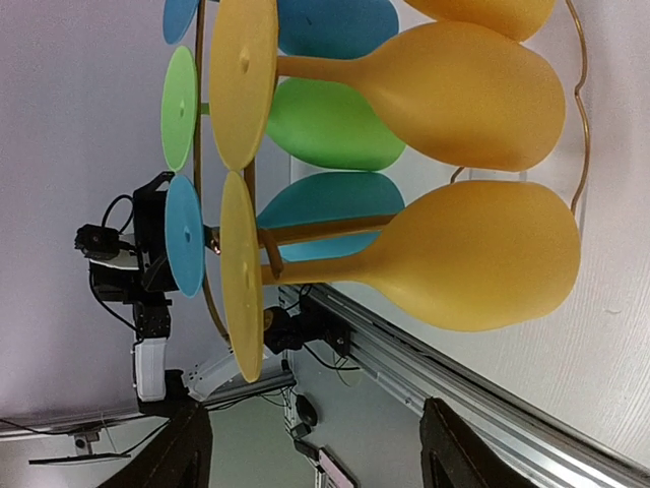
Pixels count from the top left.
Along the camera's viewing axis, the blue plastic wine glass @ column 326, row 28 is 21.2 centimetres out.
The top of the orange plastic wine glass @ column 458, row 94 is 30.8 centimetres above the table.
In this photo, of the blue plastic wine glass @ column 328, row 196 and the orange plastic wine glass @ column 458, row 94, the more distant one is the blue plastic wine glass.
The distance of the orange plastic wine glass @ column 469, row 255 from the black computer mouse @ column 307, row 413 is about 85.8 centimetres.
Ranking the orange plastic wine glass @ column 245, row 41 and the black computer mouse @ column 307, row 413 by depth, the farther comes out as the black computer mouse.
